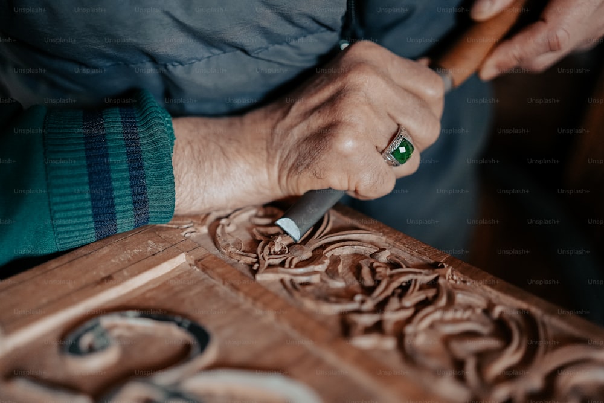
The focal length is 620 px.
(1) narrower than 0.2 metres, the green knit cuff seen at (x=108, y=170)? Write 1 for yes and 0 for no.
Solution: 1
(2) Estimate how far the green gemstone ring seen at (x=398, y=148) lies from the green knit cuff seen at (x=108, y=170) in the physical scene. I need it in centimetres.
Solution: approx. 19.9 centimetres
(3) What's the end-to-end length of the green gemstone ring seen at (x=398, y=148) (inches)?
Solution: approx. 1.1 inches
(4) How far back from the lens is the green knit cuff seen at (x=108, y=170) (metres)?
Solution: approx. 0.402 metres
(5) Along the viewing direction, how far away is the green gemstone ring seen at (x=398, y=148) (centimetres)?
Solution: approx. 43.8 centimetres
